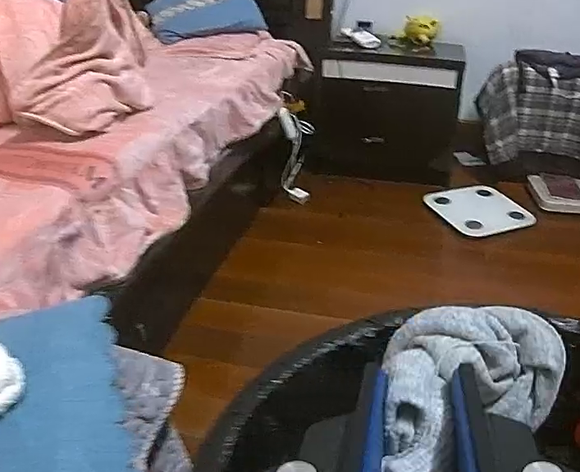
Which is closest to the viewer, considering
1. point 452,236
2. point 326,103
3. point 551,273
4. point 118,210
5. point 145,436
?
point 145,436

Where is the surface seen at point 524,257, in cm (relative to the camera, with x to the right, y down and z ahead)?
(66.9, 5.9, 133.5)

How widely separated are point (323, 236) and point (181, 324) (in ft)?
1.73

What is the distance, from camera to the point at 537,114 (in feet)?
5.22

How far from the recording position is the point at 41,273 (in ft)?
2.36

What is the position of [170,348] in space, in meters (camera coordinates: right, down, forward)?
(-0.279, 0.246, 1.104)

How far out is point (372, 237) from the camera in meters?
1.47

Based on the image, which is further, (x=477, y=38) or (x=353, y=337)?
(x=477, y=38)

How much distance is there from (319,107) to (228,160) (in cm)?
53.3

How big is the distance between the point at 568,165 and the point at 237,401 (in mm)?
1782

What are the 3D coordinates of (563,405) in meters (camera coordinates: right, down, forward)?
(0.203, 0.130, 0.327)

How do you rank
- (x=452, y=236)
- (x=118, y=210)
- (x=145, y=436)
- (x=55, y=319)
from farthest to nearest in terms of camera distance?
(x=452, y=236), (x=118, y=210), (x=145, y=436), (x=55, y=319)

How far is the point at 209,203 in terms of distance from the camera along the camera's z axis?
3.975 ft

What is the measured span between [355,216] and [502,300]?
1.861ft

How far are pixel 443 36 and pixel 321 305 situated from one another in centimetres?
124.6

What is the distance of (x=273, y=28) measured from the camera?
6.352 feet

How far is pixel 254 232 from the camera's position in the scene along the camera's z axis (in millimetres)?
1510

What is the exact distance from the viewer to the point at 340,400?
13.12 inches

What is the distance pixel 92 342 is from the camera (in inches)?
14.78

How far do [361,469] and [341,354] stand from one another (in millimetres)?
263

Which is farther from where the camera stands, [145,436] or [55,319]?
[145,436]

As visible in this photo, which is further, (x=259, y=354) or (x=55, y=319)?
(x=259, y=354)

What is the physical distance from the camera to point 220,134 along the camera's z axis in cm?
129.6
